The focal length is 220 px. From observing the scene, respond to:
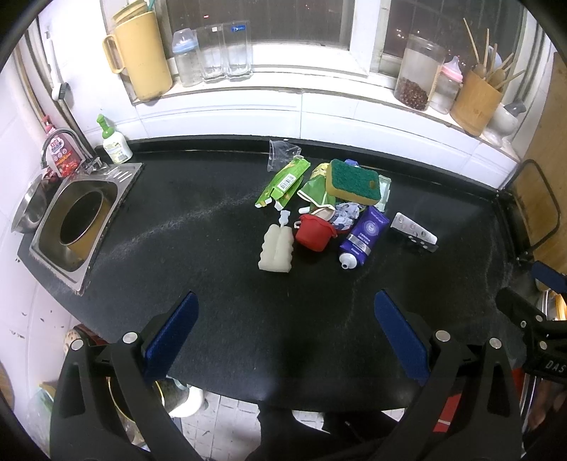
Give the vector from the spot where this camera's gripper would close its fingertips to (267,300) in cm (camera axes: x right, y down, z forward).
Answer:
(-2.6, 7.7, 20.4)

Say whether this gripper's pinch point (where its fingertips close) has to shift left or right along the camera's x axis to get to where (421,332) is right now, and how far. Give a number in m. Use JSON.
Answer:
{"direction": "right", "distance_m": 0.057}

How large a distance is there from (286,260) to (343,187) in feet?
0.510

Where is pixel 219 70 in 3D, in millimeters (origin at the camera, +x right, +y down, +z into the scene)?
(-148, -365, 384)

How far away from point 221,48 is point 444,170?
0.622 m

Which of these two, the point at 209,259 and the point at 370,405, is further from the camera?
the point at 209,259

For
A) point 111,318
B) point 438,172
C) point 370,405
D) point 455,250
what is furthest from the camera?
point 438,172

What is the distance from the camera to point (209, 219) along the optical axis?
413 millimetres

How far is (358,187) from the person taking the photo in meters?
0.361

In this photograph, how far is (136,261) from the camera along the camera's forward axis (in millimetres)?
365

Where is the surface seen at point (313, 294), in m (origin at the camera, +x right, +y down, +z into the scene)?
(0.048, 0.104, 0.338)

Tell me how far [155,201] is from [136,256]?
0.139m

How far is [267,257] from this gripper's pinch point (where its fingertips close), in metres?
0.210

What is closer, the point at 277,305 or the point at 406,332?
the point at 406,332

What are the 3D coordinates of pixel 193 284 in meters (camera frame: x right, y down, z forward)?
(-0.157, 0.094, 0.346)

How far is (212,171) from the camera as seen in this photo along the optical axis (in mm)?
479

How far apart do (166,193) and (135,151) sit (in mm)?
270

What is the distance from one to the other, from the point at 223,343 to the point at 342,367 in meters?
0.188

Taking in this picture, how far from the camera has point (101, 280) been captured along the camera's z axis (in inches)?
13.38

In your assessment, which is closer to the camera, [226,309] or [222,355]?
[222,355]

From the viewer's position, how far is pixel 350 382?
0.264 m

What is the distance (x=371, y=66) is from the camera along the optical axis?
1.166ft

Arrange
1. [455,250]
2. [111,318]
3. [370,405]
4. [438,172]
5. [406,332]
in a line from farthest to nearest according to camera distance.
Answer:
[438,172] > [455,250] > [111,318] > [370,405] > [406,332]

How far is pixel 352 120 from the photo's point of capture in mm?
405

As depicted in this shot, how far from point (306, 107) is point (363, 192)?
0.695ft

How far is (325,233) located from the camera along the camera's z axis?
34.2cm

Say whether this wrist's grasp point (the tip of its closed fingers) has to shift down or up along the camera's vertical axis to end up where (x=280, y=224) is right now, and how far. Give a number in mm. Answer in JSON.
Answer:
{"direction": "up", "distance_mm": 45}
